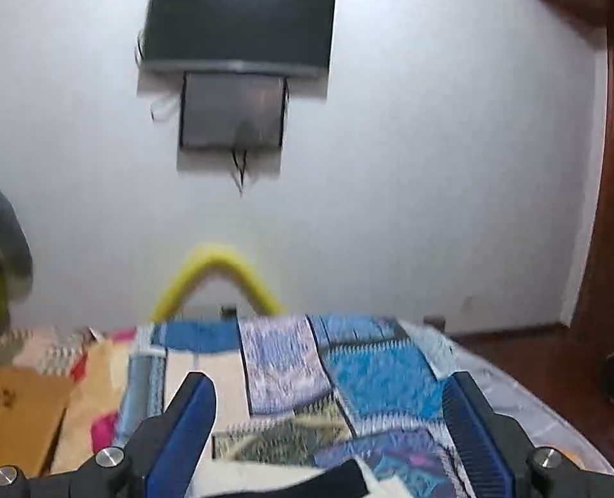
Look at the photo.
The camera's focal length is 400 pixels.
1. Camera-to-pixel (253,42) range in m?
1.37 m
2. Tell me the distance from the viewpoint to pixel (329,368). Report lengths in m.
0.81 m
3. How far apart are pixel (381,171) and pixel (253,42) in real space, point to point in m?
0.78 m
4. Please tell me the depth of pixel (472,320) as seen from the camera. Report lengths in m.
2.03 m
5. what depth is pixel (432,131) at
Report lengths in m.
1.70 m
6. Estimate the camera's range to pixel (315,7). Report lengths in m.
1.38 m
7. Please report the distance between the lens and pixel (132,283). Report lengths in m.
1.57 m
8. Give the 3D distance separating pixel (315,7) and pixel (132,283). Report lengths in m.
1.37 m
